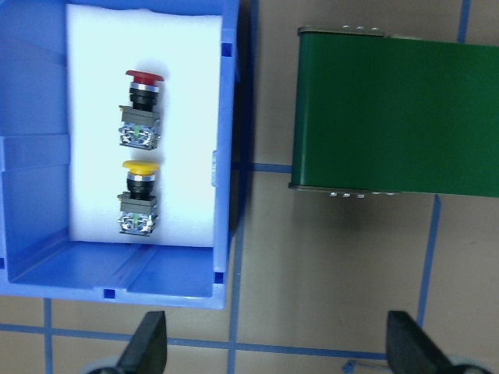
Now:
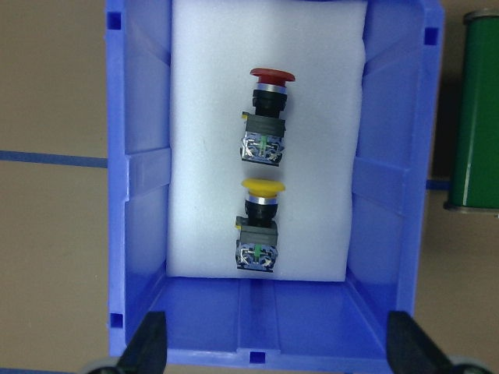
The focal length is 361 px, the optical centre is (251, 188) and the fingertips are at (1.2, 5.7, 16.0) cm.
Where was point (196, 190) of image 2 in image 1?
[91, 169]
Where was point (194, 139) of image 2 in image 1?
[87, 127]
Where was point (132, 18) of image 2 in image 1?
[7, 31]
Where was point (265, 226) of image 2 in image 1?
[142, 198]
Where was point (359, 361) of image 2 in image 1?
[190, 298]
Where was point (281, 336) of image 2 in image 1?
[137, 281]
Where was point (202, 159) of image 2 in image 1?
[95, 143]
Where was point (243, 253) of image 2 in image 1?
[124, 221]
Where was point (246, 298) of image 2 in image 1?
[127, 256]
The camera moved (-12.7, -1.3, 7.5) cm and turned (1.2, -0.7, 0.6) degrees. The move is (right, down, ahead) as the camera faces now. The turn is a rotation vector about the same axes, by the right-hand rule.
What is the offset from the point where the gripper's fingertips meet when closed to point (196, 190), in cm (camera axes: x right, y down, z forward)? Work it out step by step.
Same point in image 1: (91, 169)
Lens distortion: small
Corrected for the turn = (91, 169) rotated by (-1.2, 0.7, -0.6) degrees = (96, 178)
Disparity in x = 96 - 196 = -100 px
Pixels from centre = 96 - 251 = -155 px
Depth = (focal length * move right - pixels from centre * move ahead) / disparity = (361 * (-12.7) - (-155) * 7.5) / (-100) = (-4584.7 - (-1162.5)) / (-100) = -3422.2 / (-100) = 34.2 cm
Right of the camera = (x - centre x) * depth / focal length = (196 - 251) * 34.2 / 361 = -5.2 cm
Down from the camera = (y - centre y) * depth / focal length = (190 - 188) * 34.2 / 361 = 0.2 cm
From the fingertips = (right, down, depth) - fingertips = (-5.2, 0.2, 34.2) - (1.2, 5.7, 16.0) = (-6.4, -5.5, 18.2) cm
If I closed now, would that point be between the fingertips? no
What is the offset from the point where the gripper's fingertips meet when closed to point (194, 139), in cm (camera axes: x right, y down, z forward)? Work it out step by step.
Same point in image 1: (87, 127)
Lens distortion: small
Corrected for the turn = (87, 127) rotated by (-1.2, 0.7, -0.6) degrees = (92, 137)
Disparity in x = 92 - 194 = -102 px
Pixels from centre = 92 - 251 = -159 px
Depth = (focal length * move right - pixels from centre * move ahead) / disparity = (361 * (-12.7) - (-159) * 7.5) / (-102) = (-4584.7 - (-1192.5)) / (-102) = -3392.2 / (-102) = 33.3 cm
Right of the camera = (x - centre x) * depth / focal length = (194 - 251) * 33.3 / 361 = -5.3 cm
Down from the camera = (y - centre y) * depth / focal length = (139 - 188) * 33.3 / 361 = -4.5 cm
From the fingertips = (right, down, depth) - fingertips = (-5.3, -4.5, 33.3) - (1.2, 5.7, 16.0) = (-6.5, -10.2, 17.3) cm
If I closed now, would that point be between the fingertips? no
